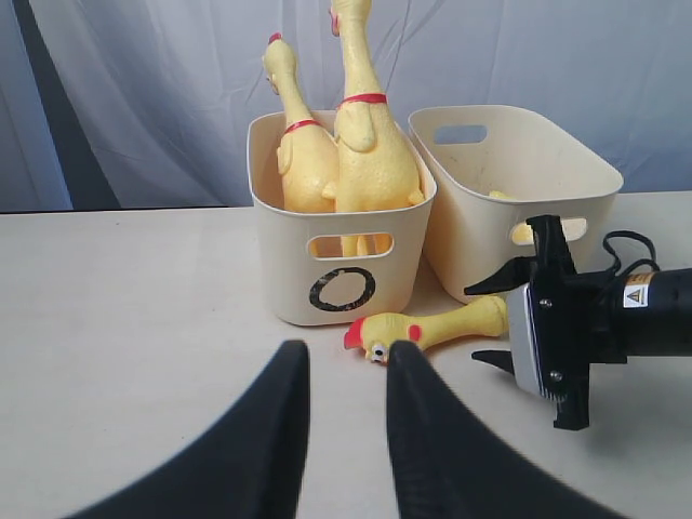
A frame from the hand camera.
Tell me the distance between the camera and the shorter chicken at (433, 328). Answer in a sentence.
The camera is 513 mm from the shorter chicken at (433, 328).
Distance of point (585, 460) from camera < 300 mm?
No
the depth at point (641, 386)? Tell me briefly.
About 499 mm from the camera.
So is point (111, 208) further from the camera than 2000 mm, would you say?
No
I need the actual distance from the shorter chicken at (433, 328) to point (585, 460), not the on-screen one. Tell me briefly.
About 163 mm, straight-line.
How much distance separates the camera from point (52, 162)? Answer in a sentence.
The depth is 1028 mm.
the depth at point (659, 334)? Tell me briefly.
327 mm or so.
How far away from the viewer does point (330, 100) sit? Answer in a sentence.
Point (330, 100) sits about 824 mm away.
